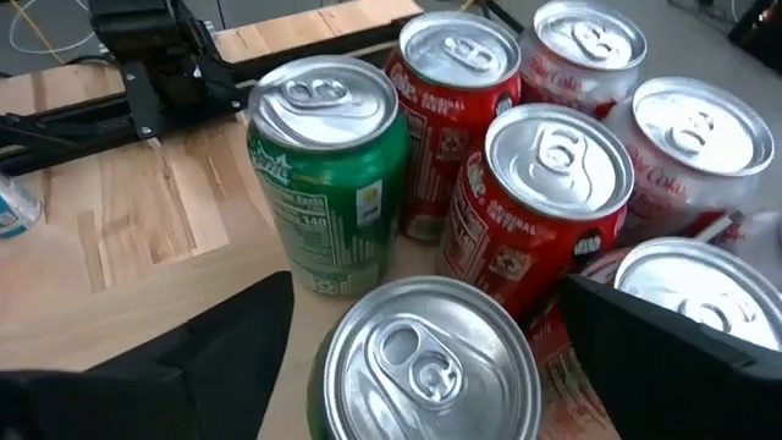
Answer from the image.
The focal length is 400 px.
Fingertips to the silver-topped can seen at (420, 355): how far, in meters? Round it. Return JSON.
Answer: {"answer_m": 0.02}
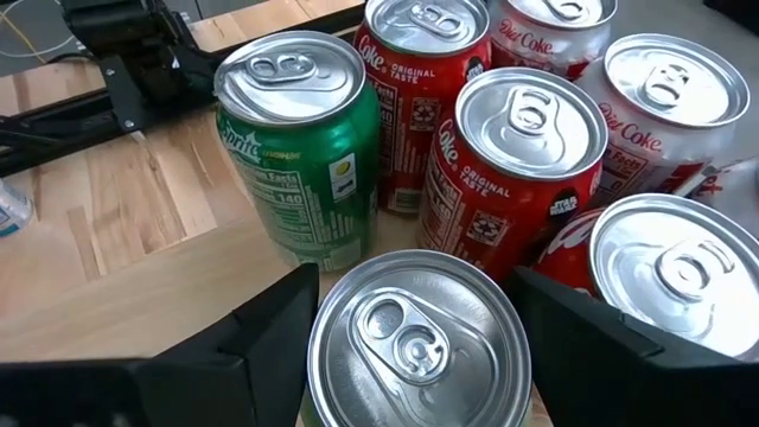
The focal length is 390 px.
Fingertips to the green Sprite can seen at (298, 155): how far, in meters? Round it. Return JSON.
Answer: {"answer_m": 0.07}
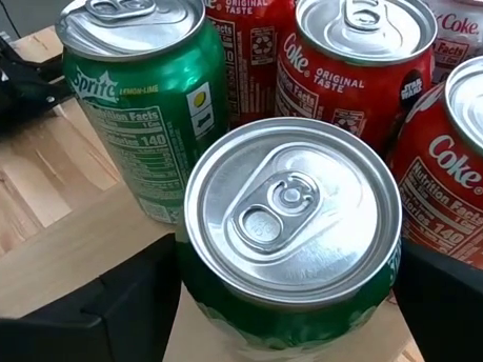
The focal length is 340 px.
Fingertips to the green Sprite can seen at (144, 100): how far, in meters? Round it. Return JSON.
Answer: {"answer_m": 0.08}
